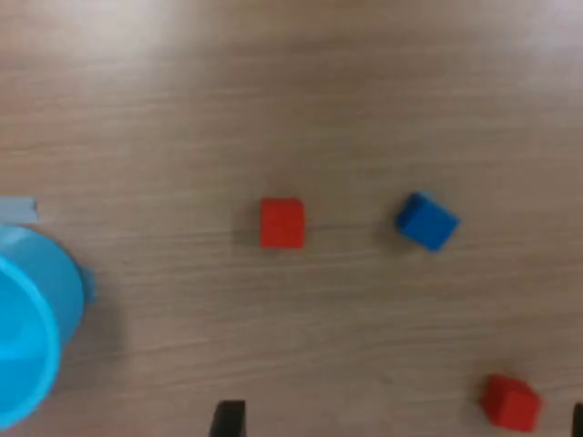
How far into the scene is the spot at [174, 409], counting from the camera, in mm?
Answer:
368 mm.
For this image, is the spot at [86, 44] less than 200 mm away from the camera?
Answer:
No.
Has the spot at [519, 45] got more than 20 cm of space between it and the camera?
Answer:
Yes.
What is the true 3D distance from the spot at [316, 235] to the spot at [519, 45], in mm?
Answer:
169 mm.
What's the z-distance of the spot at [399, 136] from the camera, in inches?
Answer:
13.6 in.
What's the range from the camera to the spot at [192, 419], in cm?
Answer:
37.0 cm.
